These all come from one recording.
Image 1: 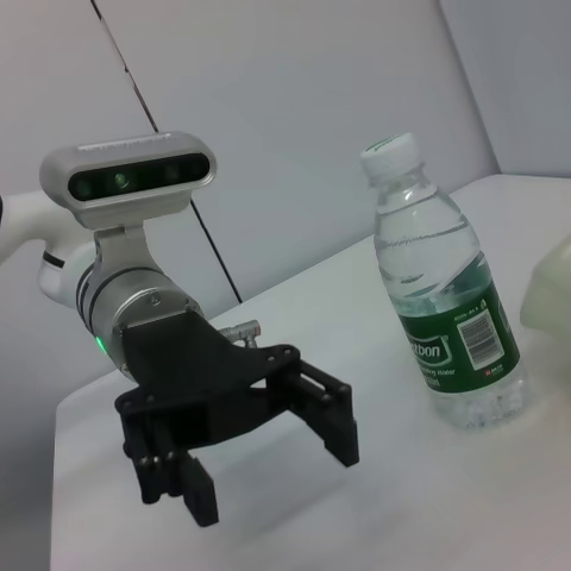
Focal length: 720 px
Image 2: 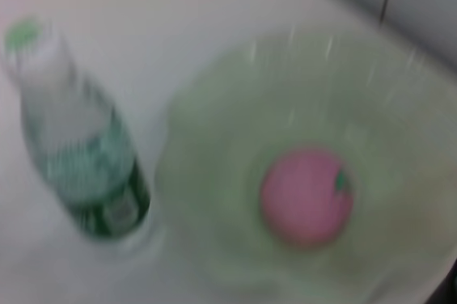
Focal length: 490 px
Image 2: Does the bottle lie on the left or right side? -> left
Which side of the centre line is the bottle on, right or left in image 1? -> right
